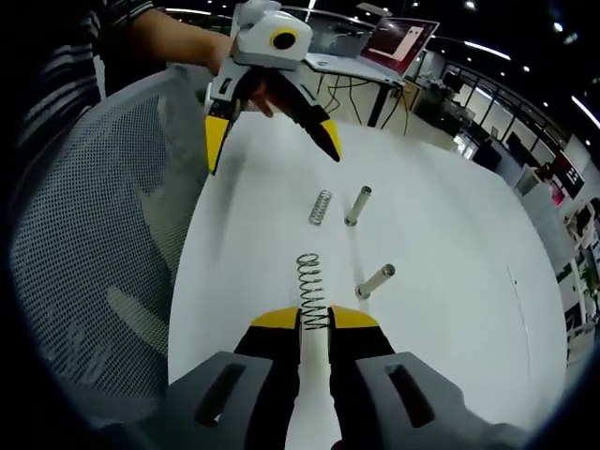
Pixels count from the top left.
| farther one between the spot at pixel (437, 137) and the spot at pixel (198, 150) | The spot at pixel (437, 137) |
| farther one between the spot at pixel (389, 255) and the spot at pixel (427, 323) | The spot at pixel (389, 255) |
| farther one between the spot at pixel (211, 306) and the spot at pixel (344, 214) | The spot at pixel (344, 214) |
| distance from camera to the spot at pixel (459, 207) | 34.3 cm |
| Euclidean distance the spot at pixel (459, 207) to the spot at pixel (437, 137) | 393.2 cm |
